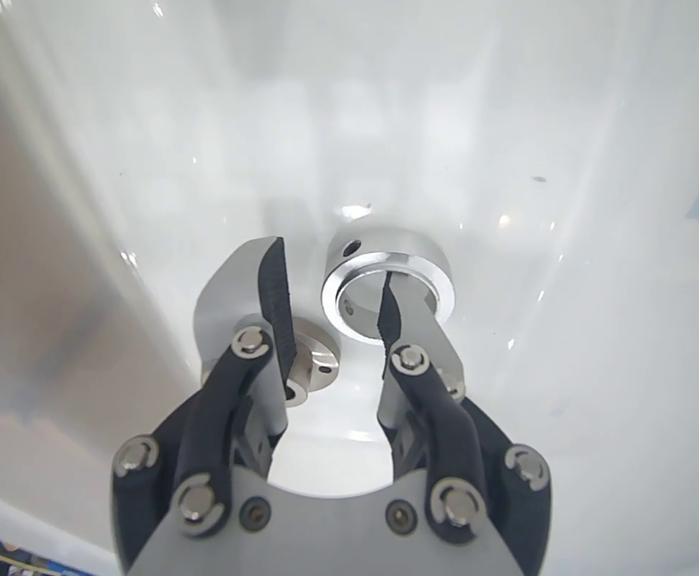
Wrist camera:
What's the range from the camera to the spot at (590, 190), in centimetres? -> 11.1 cm
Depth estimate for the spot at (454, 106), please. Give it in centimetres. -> 9.7 cm
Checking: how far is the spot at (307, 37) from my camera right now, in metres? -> 0.087 m
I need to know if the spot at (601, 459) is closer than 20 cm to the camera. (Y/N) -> N
